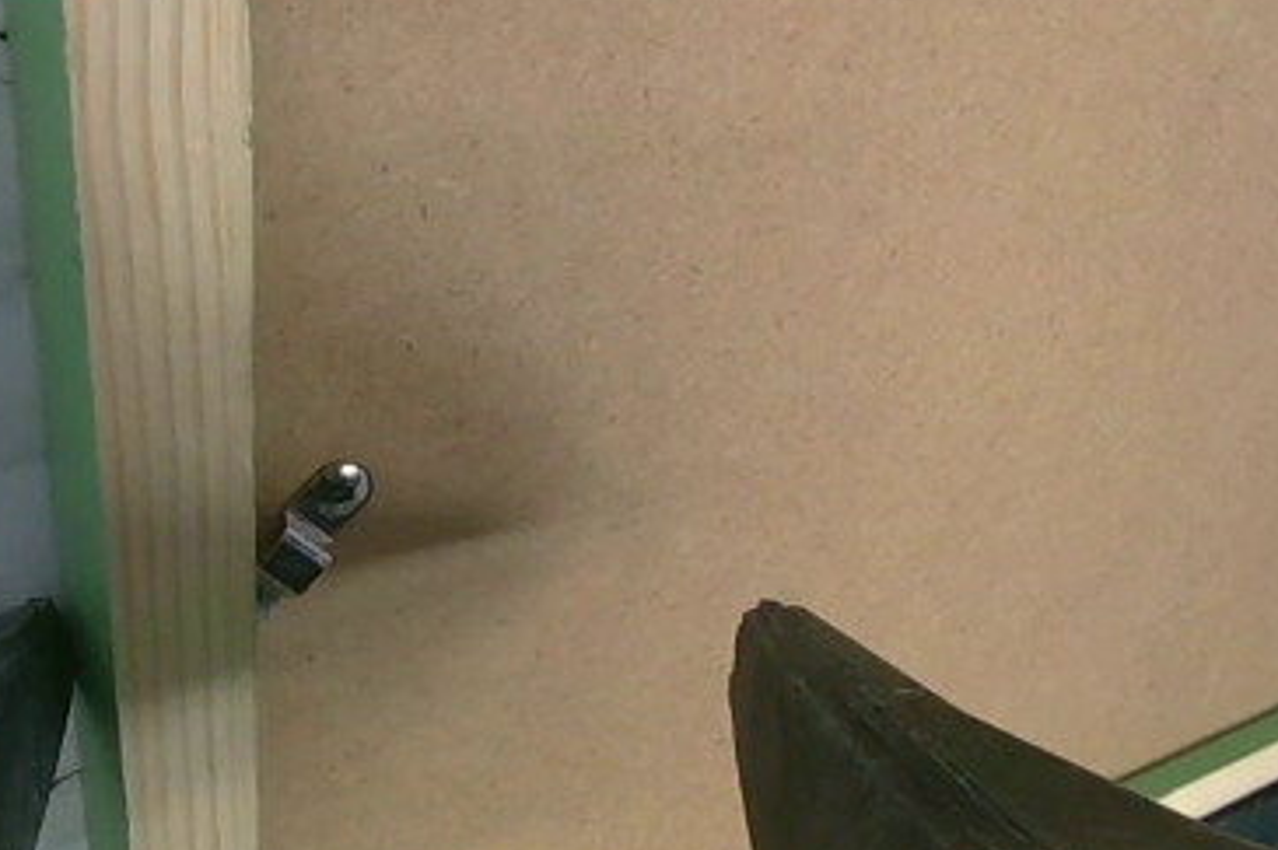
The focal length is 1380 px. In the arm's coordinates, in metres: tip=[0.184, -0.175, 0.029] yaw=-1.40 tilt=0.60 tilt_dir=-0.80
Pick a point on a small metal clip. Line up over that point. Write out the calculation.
Small metal clip: pixel (316, 529)
Spot straight below the gripper: (343, 571)
Offset right in the image ≈ -0.004 m
Offset up in the image ≈ 0.009 m
Image right, in the arm's axes = (cos(yaw), sin(yaw)) = (cos(-1.40), sin(-1.40)) = (0.170, -0.985)
Image up, in the arm's axes = (-sin(yaw), cos(yaw)) = (0.985, 0.170)
Move = offset right · image right + offset up · image up = -0.004 · (0.170, -0.985) + 0.009 · (0.985, 0.170) = (0.008, 0.005) m
Target = tip + move = (0.184, -0.175) + (0.008, 0.005) = (0.192, -0.170) m
Length of the move = √(0.008² + 0.005²) = 0.009 m
Already lined up (within 0.02 m)? 0.009 < 0.02, so yes
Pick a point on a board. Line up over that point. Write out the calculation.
Board: pixel (908, 243)
Spot straight below the gripper: (343, 571)
Offset right in the image ≈ 0.083 m
Offset up in the image ≈ 0.024 m
Image right, in the arm's axes = (cos(yaw), sin(yaw)) = (cos(-1.40), sin(-1.40)) = (0.170, -0.985)
Image up, in the arm's axes = (-sin(yaw), cos(yaw)) = (0.985, 0.170)
Move = offset right · image right + offset up · image up = 0.083 · (0.170, -0.985) + 0.024 · (0.985, 0.170) = (0.038, -0.078) m
Target = tip + move = (0.184, -0.175) + (0.038, -0.078) = (0.222, -0.253) m
Length of the move = √(0.038² + (-0.078)²) = 0.087 m
Already lined up (within 0.02 m)? 0.087 ≥ 0.02, so no
